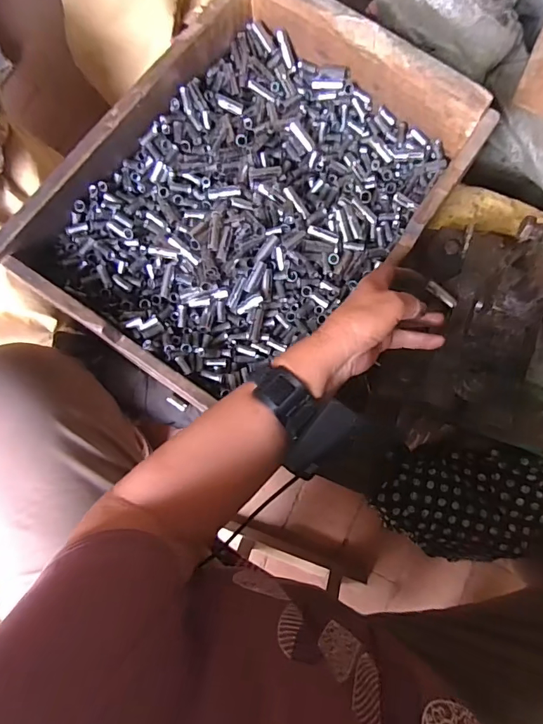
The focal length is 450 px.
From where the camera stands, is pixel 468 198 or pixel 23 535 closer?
pixel 23 535

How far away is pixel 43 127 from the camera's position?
1135mm

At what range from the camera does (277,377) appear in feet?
1.238

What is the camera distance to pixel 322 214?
53.4 cm

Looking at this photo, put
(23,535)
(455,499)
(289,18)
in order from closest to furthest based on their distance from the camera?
(23,535) → (455,499) → (289,18)

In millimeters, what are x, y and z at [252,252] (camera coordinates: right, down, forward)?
(-21, -124, 528)

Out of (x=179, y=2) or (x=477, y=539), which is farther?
(x=179, y=2)

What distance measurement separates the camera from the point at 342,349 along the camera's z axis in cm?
38.4

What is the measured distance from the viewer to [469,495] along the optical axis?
49.4cm

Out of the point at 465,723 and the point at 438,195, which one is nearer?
the point at 465,723

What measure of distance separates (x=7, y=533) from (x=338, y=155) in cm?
54.5

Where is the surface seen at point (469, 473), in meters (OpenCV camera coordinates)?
(0.227, 0.128, 0.509)

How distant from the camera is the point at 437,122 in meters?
0.538

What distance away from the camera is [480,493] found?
1.628 ft

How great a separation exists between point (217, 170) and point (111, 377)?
27.5 cm

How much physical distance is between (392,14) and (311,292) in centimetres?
37.1

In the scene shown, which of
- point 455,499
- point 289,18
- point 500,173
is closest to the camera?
point 455,499

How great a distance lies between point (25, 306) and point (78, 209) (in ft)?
0.497

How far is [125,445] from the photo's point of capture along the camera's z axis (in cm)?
50.5

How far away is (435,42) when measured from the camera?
576 millimetres

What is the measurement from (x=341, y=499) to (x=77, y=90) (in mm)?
1173

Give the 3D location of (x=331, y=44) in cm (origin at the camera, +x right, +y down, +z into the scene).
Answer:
(6.8, -35.9, 53.8)

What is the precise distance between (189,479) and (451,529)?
315 mm
